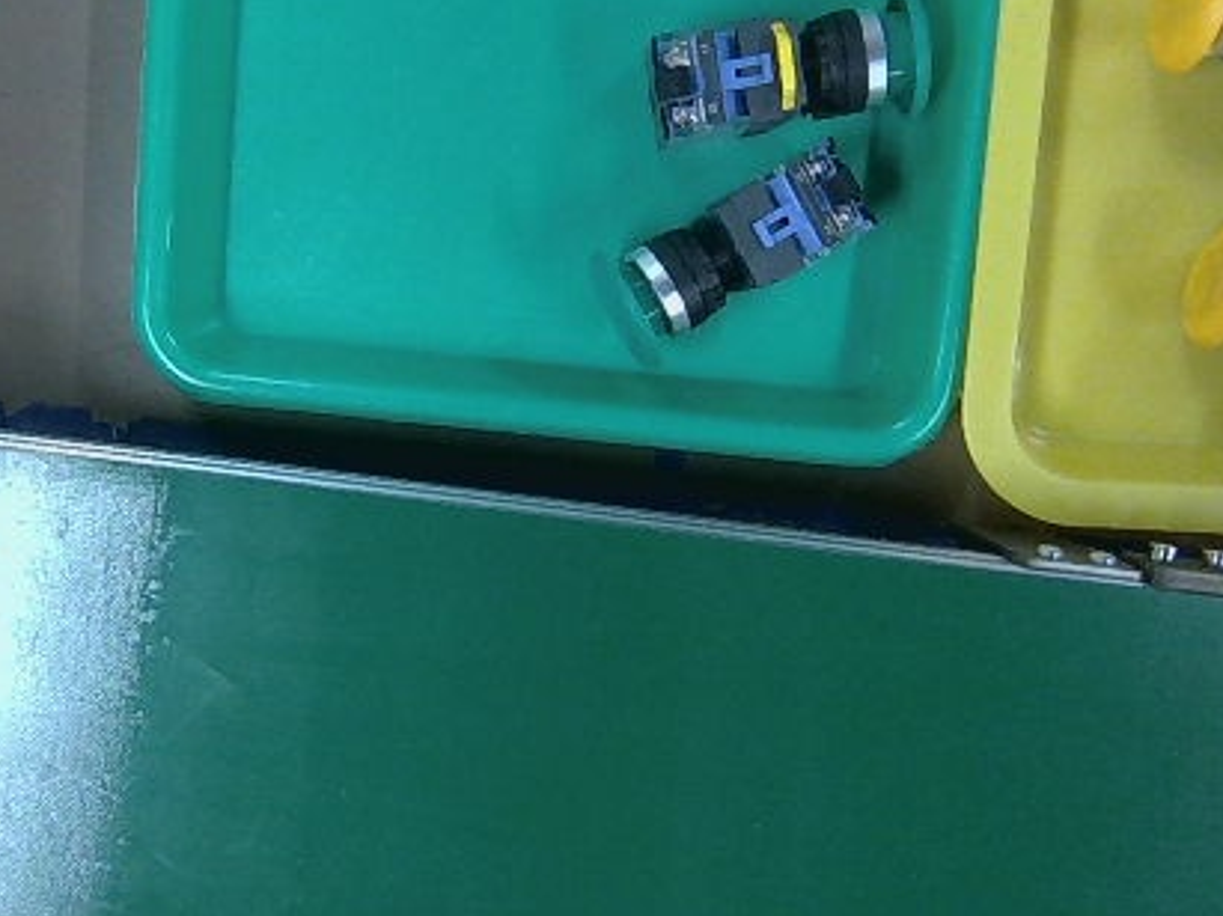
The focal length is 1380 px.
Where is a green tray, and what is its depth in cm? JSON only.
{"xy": [406, 168], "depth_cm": 43.4}
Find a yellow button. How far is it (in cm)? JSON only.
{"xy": [1191, 4], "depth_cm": 39.3}
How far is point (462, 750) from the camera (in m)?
0.395
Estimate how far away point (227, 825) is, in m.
0.402
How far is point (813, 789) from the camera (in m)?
0.391
